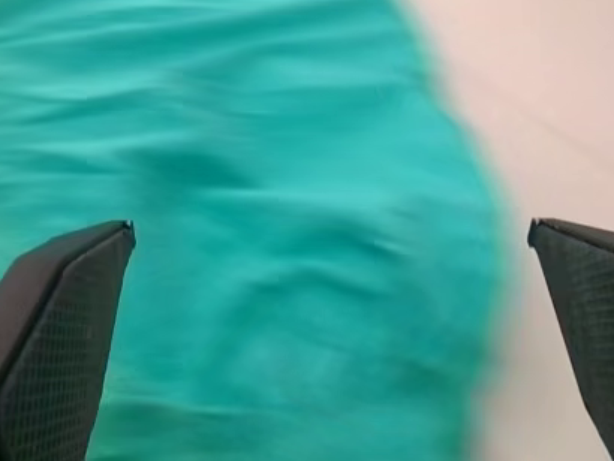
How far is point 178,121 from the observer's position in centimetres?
24.9

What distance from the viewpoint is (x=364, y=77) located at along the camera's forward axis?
296 millimetres

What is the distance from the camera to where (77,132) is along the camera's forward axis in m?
0.24

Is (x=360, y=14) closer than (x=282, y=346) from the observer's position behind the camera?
No

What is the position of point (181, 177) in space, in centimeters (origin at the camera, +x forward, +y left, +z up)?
(23.2, 5.0, 2.1)

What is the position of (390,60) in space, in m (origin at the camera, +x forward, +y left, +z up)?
(0.308, -0.044, 0.090)

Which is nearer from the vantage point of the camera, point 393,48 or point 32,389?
point 32,389

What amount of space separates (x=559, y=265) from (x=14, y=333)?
8.2cm

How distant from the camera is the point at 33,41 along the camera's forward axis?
0.27 meters

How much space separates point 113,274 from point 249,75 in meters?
0.21

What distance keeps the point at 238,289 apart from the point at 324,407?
0.05 meters

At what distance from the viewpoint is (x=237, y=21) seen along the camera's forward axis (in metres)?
0.30

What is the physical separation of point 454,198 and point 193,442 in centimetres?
14.2

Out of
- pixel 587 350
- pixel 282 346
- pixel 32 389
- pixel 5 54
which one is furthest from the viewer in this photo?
pixel 5 54

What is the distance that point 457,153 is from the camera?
0.884 feet

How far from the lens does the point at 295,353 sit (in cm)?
19.2

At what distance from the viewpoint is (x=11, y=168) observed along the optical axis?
22.6 cm

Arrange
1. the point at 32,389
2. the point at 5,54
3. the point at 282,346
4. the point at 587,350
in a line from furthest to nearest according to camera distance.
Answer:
the point at 5,54 → the point at 282,346 → the point at 587,350 → the point at 32,389

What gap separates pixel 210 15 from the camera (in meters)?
0.30

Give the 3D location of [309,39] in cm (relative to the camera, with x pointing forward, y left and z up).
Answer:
(30.6, -0.1, 10.1)

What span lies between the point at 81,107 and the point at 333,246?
128 millimetres

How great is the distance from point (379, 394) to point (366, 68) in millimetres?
175

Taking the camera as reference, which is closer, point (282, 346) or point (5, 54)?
point (282, 346)
